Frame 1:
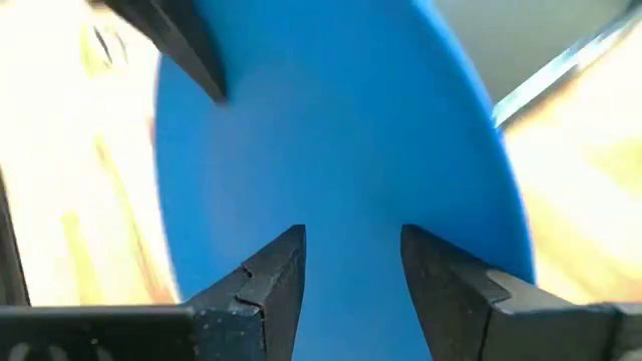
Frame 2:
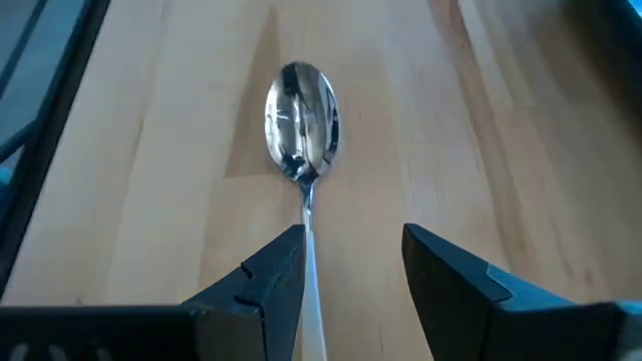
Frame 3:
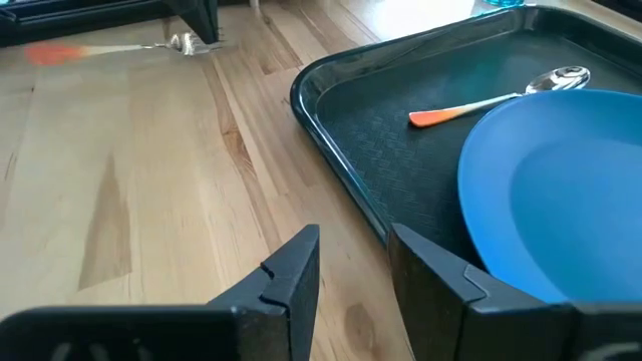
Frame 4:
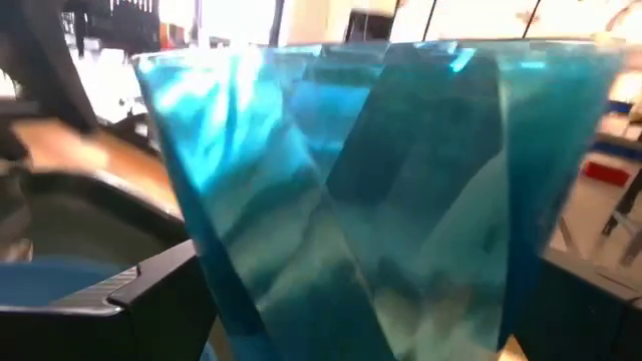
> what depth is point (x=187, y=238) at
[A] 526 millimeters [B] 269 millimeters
[B] 269 millimeters
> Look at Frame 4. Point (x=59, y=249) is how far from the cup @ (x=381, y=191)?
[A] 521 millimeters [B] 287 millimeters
[B] 287 millimeters
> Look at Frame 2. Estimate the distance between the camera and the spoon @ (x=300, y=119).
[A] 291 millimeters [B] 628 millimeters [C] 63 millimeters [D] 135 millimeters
[D] 135 millimeters
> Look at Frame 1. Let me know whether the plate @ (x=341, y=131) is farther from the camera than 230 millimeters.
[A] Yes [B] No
[B] No
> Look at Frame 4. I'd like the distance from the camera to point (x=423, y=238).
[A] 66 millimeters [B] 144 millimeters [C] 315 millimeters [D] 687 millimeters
[A] 66 millimeters
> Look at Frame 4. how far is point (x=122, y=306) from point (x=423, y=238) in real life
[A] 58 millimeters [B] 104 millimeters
[A] 58 millimeters
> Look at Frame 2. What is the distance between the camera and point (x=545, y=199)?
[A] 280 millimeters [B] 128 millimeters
[B] 128 millimeters
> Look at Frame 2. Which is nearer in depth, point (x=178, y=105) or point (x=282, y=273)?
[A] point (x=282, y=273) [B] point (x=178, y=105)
[A] point (x=282, y=273)
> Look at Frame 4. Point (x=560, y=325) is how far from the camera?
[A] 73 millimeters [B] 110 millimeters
[A] 73 millimeters
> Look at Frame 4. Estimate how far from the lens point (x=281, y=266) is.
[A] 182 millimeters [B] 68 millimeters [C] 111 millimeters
[B] 68 millimeters
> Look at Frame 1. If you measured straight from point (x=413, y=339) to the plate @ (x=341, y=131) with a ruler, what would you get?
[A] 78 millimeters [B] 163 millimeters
[A] 78 millimeters
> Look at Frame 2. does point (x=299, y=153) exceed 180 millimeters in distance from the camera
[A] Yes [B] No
[B] No
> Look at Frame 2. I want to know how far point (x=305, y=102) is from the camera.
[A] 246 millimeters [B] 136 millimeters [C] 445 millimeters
[B] 136 millimeters
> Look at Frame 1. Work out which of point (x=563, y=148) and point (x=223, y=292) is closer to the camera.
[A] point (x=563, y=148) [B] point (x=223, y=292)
[B] point (x=223, y=292)
